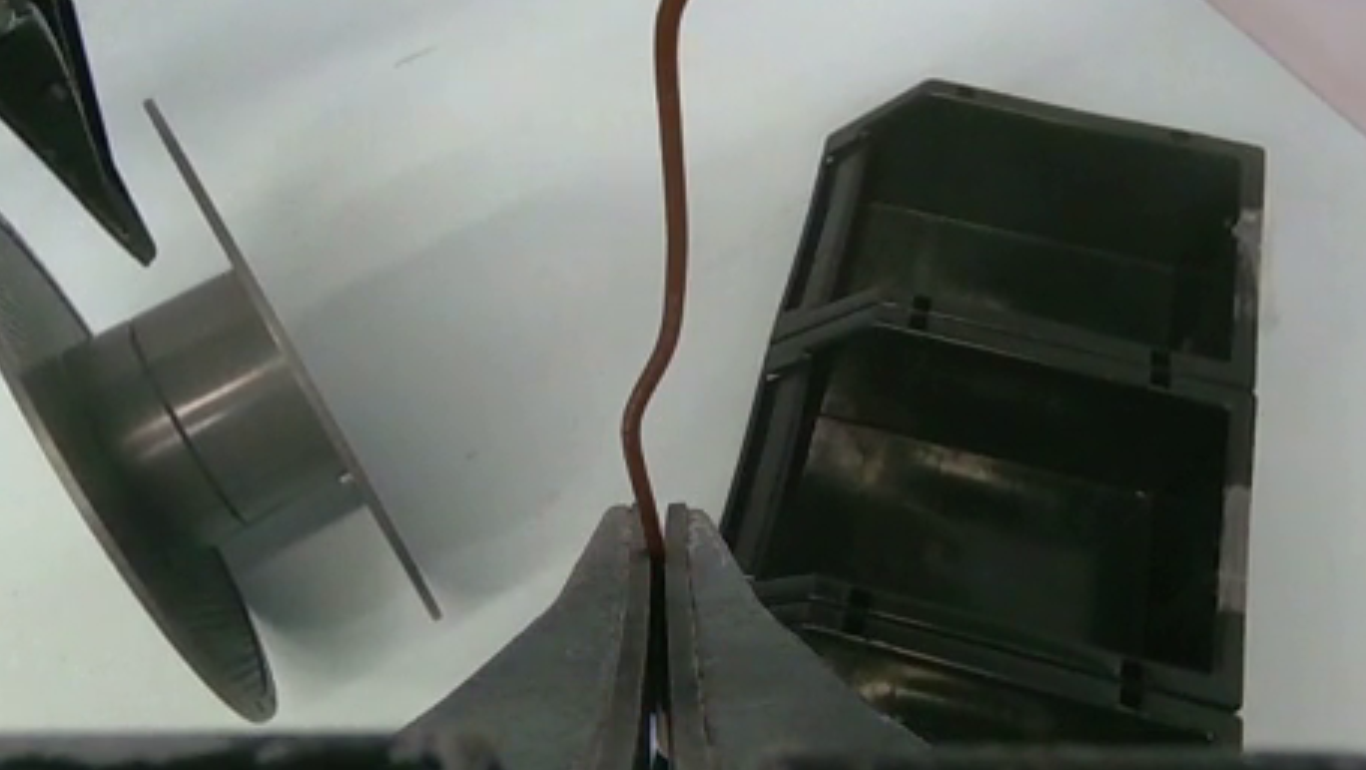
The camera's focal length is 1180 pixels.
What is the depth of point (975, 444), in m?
0.489
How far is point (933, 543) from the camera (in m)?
0.476
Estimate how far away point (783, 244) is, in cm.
55.6
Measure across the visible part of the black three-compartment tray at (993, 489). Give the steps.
True span ≈ 18.2 cm
Edges: (755, 403), (1252, 426)
Span in pixels = √((1252 - 755)² + (426 - 403)²) = 498 px
